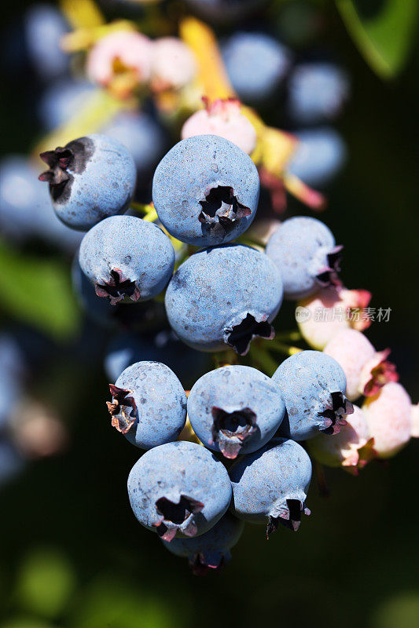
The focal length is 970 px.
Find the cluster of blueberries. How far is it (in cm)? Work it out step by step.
Pixel: (203, 323)
Edge pixels: (163, 160), (266, 531)
Size in the image = sqrt((266 - 163)^2 + (531 - 160)^2) = 385 px
True size ≈ 5.1 cm
Depth = focal length * true size / size in the image = 970 * 5.1 / 385 = 12.8 cm
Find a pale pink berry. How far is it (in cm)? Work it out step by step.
Pixel: (222, 124)
Edge pixels: (190, 116), (255, 132)
Size in the image = sqrt((255 - 190)^2 + (132 - 116)^2) = 67 px
True size ≈ 1.0 cm
Depth = focal length * true size / size in the image = 970 * 1.0 / 67 = 14.5 cm
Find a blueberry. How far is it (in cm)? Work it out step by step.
Pixel: (224, 298)
Edge pixels: (169, 321), (279, 275)
Size in the image = sqrt((279 - 169)^2 + (321 - 275)^2) = 119 px
True size ≈ 1.6 cm
Depth = focal length * true size / size in the image = 970 * 1.6 / 119 = 13.0 cm
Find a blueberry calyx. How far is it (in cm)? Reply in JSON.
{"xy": [233, 429], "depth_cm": 12.5}
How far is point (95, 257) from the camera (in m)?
0.131
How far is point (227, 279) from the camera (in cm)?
12.8
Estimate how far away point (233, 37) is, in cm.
18.5
